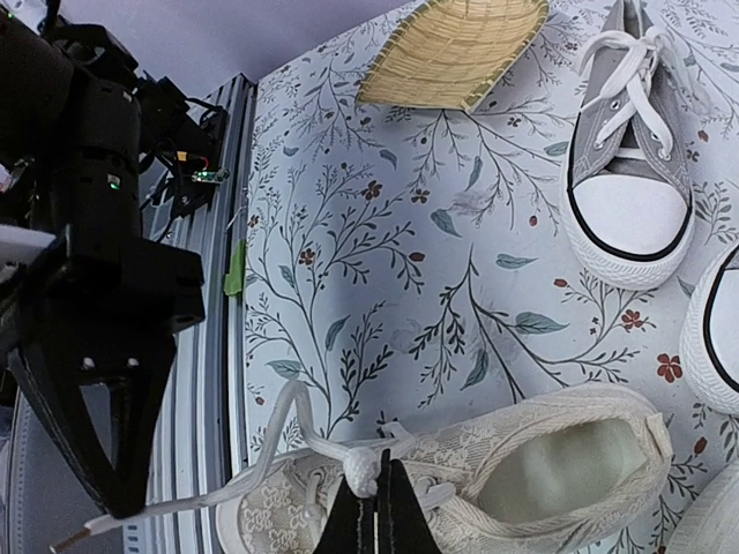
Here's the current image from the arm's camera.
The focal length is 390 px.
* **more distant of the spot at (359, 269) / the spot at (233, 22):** spot at (233, 22)
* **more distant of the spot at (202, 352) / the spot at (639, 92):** spot at (202, 352)
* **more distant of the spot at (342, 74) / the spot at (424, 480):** spot at (342, 74)
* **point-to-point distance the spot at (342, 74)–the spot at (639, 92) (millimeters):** 357
